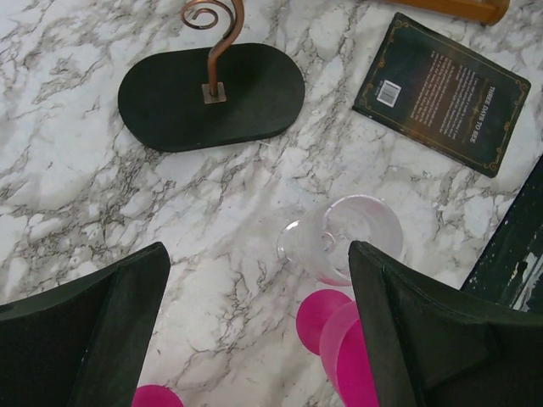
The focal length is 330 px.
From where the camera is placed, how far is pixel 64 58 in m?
0.397

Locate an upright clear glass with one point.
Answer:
(344, 237)

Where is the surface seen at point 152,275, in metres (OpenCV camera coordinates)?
(-0.048, 0.026, 0.129)

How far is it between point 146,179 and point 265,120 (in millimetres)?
156

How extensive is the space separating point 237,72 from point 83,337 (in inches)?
14.62

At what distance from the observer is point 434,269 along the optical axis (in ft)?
1.325

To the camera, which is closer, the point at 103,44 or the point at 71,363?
the point at 71,363

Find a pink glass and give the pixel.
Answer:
[350, 361]

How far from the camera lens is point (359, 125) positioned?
1.392 ft

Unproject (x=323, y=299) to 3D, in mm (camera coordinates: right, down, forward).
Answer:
(52, 98, 354)

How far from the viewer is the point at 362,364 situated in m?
0.213

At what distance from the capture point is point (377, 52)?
43.0 cm

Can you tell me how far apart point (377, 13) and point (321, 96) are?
0.153 meters

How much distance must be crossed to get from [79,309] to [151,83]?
1.182 ft

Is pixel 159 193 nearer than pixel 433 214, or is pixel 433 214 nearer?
pixel 159 193

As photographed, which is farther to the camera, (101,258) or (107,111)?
(107,111)

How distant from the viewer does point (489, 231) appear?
0.420 metres

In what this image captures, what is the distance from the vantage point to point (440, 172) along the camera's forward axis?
0.426 m

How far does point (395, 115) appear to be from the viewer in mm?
423
